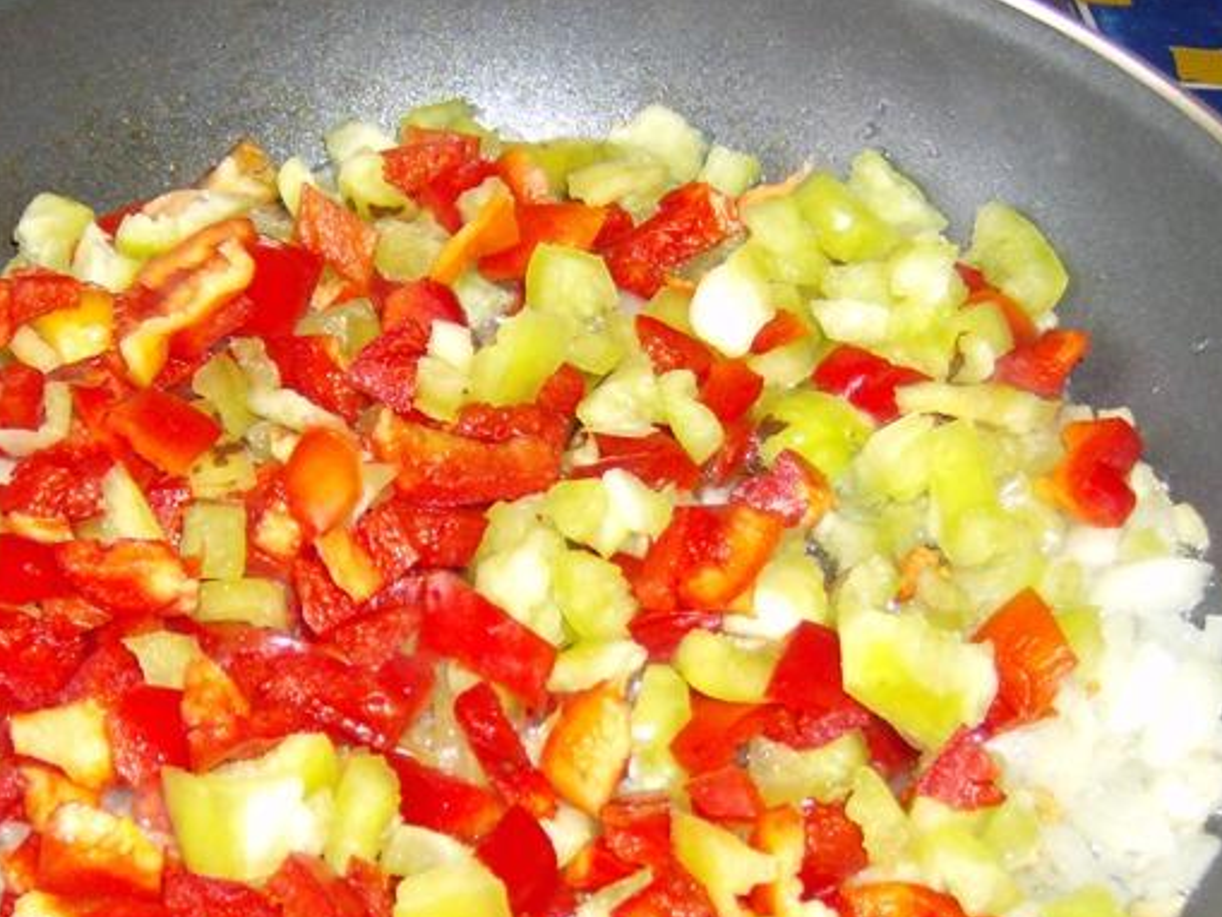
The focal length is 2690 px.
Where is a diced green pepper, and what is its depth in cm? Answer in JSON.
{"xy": [255, 810], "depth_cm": 35.0}
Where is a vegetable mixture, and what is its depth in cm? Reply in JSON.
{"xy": [498, 644], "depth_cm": 37.0}
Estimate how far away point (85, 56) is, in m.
0.421
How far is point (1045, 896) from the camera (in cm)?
36.4
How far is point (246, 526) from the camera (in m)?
0.385
